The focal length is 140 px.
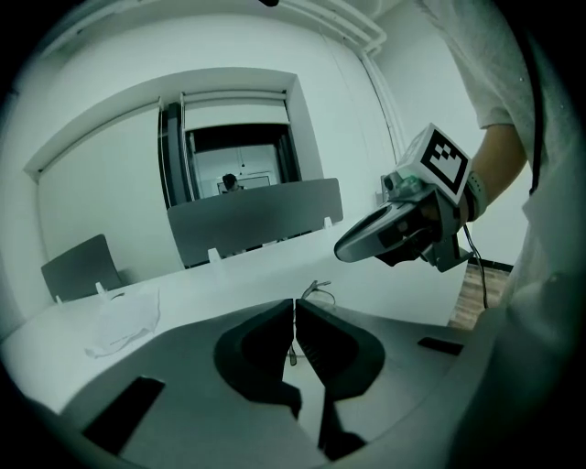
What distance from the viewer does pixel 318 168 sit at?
2.641 ft

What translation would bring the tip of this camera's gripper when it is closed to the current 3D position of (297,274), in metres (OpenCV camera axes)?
(0.003, 0.052, 0.238)

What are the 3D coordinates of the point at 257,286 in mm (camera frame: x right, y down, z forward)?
(-86, 130, 323)

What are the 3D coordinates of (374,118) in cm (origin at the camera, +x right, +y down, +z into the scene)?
(79.5, -112.9, 100.5)

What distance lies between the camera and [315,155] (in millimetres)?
788

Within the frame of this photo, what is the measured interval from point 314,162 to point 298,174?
8.29 inches

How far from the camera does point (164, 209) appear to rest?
0.574m

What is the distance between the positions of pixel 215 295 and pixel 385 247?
36.3 centimetres

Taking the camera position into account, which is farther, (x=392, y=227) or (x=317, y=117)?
(x=317, y=117)

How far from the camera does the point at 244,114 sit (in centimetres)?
72.7

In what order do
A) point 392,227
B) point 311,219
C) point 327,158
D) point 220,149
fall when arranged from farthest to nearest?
point 220,149
point 327,158
point 311,219
point 392,227

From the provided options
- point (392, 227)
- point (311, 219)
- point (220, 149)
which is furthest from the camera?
point (220, 149)

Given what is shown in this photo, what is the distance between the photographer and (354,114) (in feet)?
2.882

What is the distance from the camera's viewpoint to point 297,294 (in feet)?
0.887

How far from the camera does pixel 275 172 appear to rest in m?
1.173

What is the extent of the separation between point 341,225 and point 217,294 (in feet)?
2.180

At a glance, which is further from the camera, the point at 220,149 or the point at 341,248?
the point at 220,149

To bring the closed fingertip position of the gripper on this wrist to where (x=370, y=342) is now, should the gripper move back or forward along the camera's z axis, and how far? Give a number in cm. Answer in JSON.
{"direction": "back", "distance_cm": 6.1}

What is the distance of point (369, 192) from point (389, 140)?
0.819 m

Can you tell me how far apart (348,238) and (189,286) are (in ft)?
1.511

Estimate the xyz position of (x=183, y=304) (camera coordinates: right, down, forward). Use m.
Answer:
(-0.270, 0.176, 0.267)

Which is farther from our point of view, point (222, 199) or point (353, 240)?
point (222, 199)

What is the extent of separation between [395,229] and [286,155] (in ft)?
3.452

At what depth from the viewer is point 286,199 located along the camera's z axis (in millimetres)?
610

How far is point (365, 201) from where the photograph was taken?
0.986 m

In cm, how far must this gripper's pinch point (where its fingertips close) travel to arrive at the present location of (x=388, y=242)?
10.7

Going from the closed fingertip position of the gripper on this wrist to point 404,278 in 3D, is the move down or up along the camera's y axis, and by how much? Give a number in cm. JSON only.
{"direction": "down", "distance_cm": 4.1}
